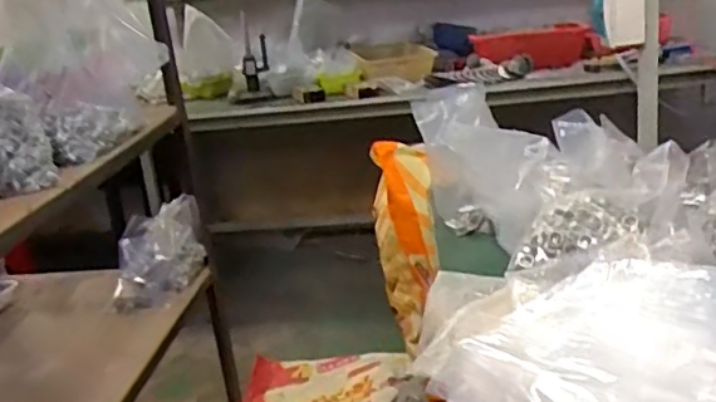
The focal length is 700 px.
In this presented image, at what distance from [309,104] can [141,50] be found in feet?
4.229

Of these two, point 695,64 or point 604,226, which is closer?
point 604,226

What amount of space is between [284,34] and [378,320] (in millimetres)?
1042

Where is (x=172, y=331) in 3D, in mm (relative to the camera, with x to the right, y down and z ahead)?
(-349, 245, 1325)

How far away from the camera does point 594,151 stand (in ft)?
3.884

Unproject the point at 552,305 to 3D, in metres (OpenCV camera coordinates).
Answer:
(0.244, 0.132, 0.884)

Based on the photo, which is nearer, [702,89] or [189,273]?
[189,273]

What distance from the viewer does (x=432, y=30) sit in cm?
275.6

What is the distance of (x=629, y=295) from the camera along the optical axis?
86.8 centimetres

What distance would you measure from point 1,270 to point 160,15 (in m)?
0.661

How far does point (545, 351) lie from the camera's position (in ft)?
2.528

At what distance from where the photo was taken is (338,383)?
6.550 ft

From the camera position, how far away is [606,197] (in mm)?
1148

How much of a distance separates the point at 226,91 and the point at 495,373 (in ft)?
6.691

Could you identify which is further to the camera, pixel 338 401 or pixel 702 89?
pixel 702 89

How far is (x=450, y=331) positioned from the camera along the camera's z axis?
3.070 ft

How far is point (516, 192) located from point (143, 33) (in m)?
0.713

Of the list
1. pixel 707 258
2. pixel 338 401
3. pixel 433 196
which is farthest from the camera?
pixel 338 401

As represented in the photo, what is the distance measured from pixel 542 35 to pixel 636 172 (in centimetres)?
150.8

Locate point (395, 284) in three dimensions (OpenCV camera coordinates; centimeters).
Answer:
(9.2, 20.7, 174.0)

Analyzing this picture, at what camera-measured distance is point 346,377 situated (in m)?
2.013

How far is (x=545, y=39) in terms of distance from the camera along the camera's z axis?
254.6cm

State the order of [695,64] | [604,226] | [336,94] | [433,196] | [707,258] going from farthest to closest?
[695,64] > [336,94] > [433,196] > [604,226] > [707,258]
